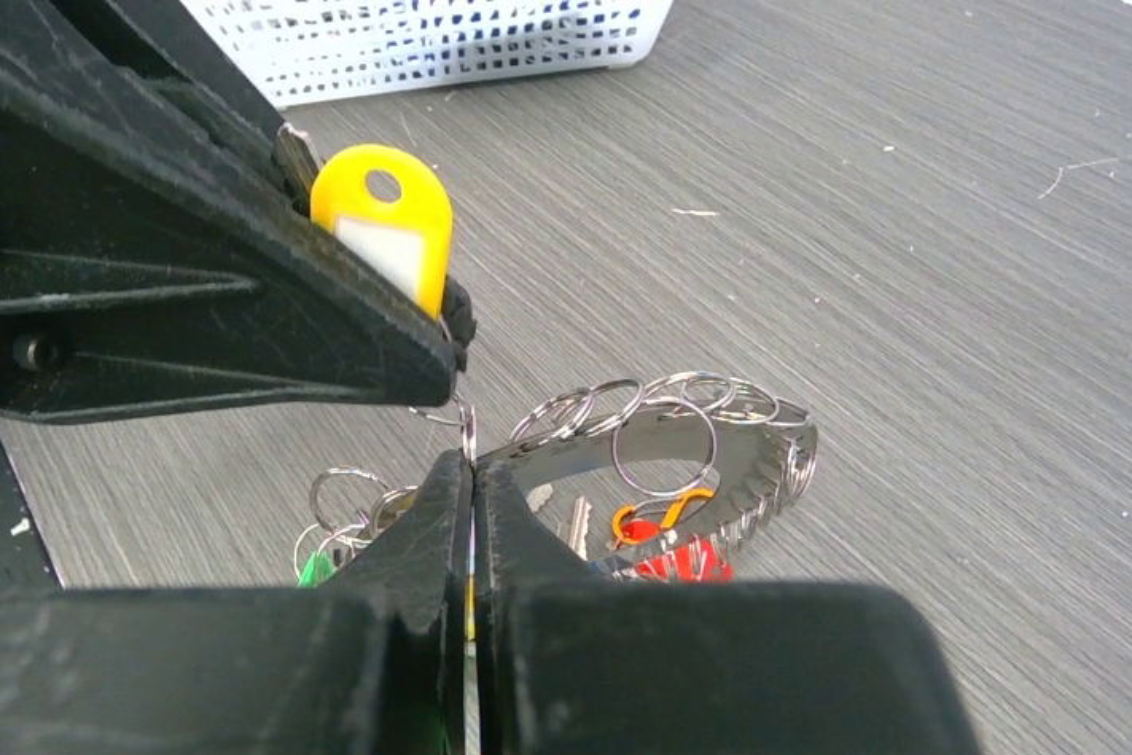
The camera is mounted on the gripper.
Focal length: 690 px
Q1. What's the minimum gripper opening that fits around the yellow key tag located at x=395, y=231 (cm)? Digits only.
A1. 2.3

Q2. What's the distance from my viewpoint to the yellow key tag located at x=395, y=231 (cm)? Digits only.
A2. 10.6

